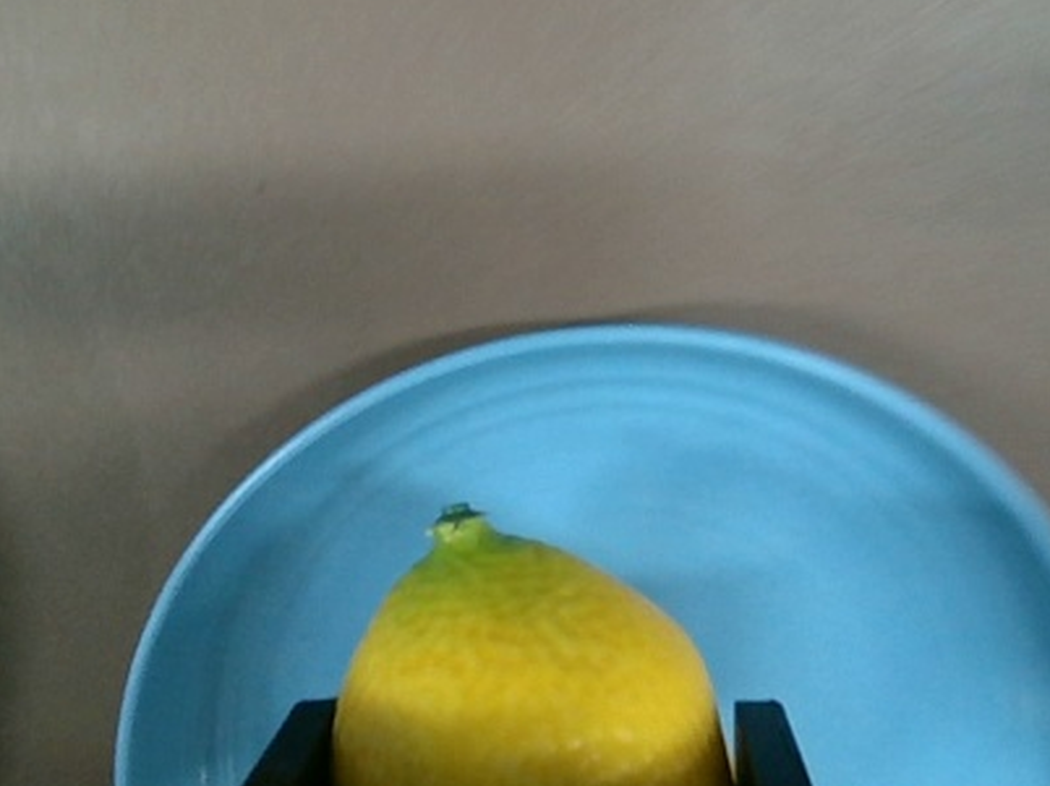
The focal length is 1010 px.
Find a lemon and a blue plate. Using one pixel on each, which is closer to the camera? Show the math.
Lemon: at (534, 784), depth ≈ 13.3 cm
Blue plate: at (858, 567), depth ≈ 20.2 cm
Comparison: 13.3 < 20.2
Answer: lemon
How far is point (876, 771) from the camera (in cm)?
21.3
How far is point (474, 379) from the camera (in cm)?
18.9
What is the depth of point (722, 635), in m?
0.21
